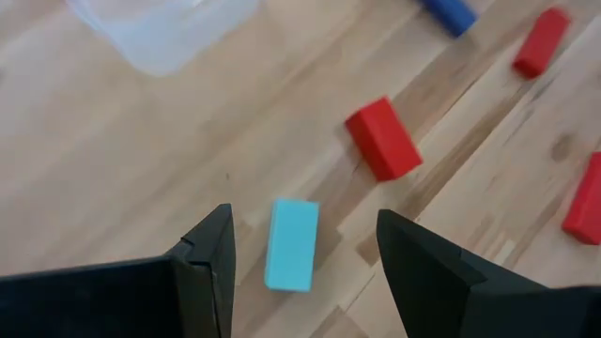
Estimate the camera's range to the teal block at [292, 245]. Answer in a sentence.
The teal block at [292, 245] sits about 21.4 centimetres away.
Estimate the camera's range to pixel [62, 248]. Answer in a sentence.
Pixel [62, 248] sits about 20.9 centimetres away.
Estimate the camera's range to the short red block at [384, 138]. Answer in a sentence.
The short red block at [384, 138] sits about 23.5 centimetres away.
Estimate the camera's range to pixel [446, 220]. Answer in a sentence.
Pixel [446, 220] sits about 26.7 centimetres away.
